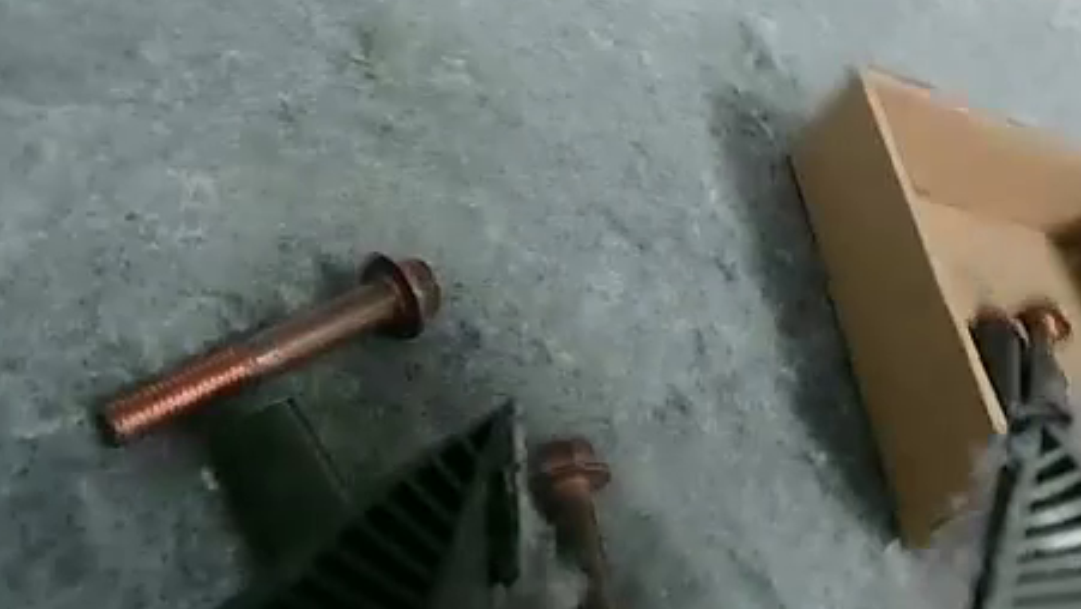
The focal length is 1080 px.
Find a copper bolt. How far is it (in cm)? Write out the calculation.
Pixel: (396, 298)
Edge pixels: (108, 401), (434, 280)
Size in pixels = √((434 − 108)² + (401 − 280)²) = 348 px
True size ≈ 7.1 cm
Depth = focal length × true size ÷ size in pixels = 1080 × 7.1 ÷ 348 = 22.0 cm
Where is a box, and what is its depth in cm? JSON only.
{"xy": [950, 209], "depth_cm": 40.7}
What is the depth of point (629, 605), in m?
0.229
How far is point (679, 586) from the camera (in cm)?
23.9
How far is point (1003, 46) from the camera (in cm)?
54.7
